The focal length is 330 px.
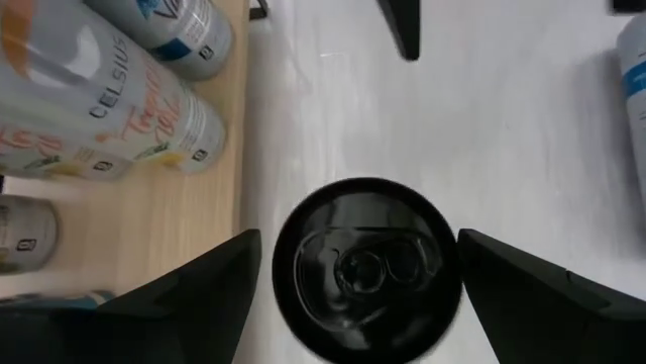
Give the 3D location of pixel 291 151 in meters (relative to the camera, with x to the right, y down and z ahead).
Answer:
(-0.028, -0.028, 0.266)

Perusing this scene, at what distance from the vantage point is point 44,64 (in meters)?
0.108

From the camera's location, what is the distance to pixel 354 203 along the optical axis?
0.096 metres

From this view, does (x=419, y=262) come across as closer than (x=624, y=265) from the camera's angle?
Yes

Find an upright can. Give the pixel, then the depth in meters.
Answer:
(365, 269), 0.092 meters

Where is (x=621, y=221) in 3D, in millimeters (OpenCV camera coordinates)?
(200, 25, 218)

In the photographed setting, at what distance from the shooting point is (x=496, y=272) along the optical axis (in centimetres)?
8.4

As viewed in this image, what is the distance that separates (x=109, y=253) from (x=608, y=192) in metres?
0.352

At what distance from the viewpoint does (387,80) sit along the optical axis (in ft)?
0.855

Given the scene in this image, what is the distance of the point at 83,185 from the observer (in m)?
0.242

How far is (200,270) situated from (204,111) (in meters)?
0.148

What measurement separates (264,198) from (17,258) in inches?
6.56

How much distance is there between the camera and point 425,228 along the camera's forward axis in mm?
91

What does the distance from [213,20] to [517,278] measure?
22.1 centimetres

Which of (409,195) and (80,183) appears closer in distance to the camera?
(409,195)

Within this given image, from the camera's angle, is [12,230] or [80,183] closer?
[12,230]

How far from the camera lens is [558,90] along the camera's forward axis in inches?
9.33

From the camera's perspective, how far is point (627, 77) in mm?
208
